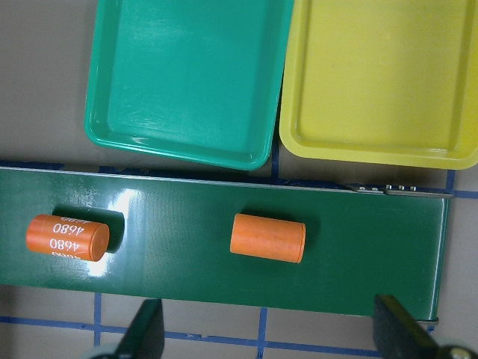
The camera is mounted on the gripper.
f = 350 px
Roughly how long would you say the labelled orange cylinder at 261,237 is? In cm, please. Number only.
8.2
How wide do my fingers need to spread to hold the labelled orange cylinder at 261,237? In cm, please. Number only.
4.5
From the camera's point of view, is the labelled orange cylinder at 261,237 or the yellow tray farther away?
yellow tray
